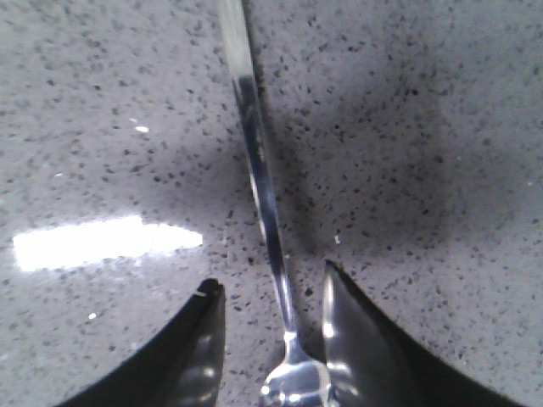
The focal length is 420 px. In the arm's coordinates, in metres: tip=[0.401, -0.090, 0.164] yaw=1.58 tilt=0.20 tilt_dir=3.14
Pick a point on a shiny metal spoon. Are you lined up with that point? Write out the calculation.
Shiny metal spoon: pixel (299, 381)
Going straight down, the gripper lands at: (278, 255)
Offset right in the image ≈ 0.008 m
Offset up in the image ≈ -0.054 m
Image right, in the arm's axes = (cos(yaw), sin(yaw)) = (cos(1.58), sin(1.58)) = (-0.009, 1.000)
Image up, in the arm's axes = (-sin(yaw), cos(yaw)) = (-1.000, -0.009)
Move = offset right * image right + offset up * image up = 0.008 * (-0.009, 1.000) + (-0.054) * (-1.000, -0.009) = (0.054, 0.008) m
Target = tip + move = (0.401, -0.090) + (0.054, 0.008) = (0.455, -0.082) m
Length of the move = sqrt(0.054^2 + 0.008^2) = 0.055 m
Lined up (within 0.02 m)? 0.055 >= 0.02, so no
